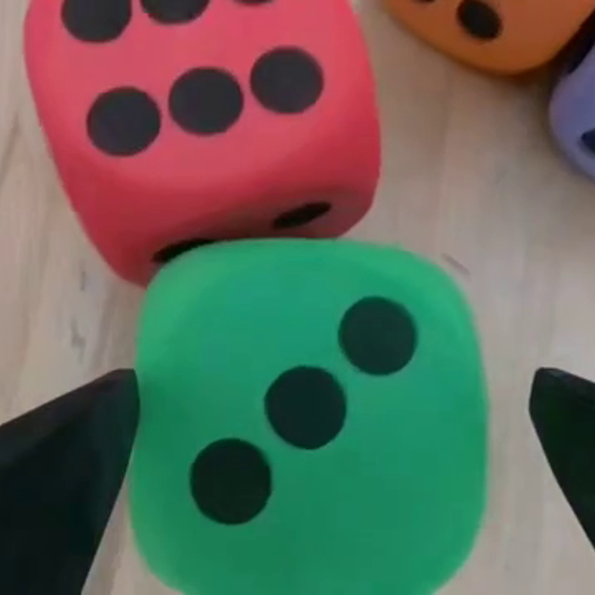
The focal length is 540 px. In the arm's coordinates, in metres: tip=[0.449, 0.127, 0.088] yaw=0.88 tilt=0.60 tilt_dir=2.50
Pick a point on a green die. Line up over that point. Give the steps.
Green die: at (314, 437)
Where the gripper would land: (331, 393)
Offset right in the picture: about -0.004 m
Offset up in the picture: about -0.010 m
Picture right, in the arm's axes = (cos(yaw), sin(yaw)) = (cos(0.88), sin(0.88)) = (0.637, 0.771)
Picture up, in the arm's axes = (-sin(yaw), cos(yaw)) = (-0.771, 0.637)
Move = offset right * picture right + offset up * picture up = -0.004 * (0.637, 0.771) + (-0.010) * (-0.771, 0.637) = (0.005, -0.009) m
Target = tip + move = (0.449, 0.127) + (0.005, -0.009) = (0.454, 0.118) m
Length of the move = sqrt(0.005^2 + (-0.009)^2) = 0.010 m
Lined up to begin with (within 0.02 m)? 0.010 < 0.02, so yes
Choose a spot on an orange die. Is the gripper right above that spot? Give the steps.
Orange die: at (501, 35)
Where the gripper would land: (331, 393)
Offset right in the picture: about 0.064 m
Offset up in the picture: about 0.125 m
Picture right, in the arm's axes = (cos(yaw), sin(yaw)) = (cos(0.88), sin(0.88)) = (0.637, 0.771)
Picture up, in the arm's axes = (-sin(yaw), cos(yaw)) = (-0.771, 0.637)
Move = offset right * picture right + offset up * picture up = 0.064 * (0.637, 0.771) + 0.125 * (-0.771, 0.637) = (-0.056, 0.129) m
Target = tip + move = (0.449, 0.127) + (-0.056, 0.129) = (0.393, 0.256) m
Length of the move = sqrt((-0.056)^2 + 0.129^2) = 0.141 m
Lined up (within 0.02 m)? 0.141 >= 0.02, so no
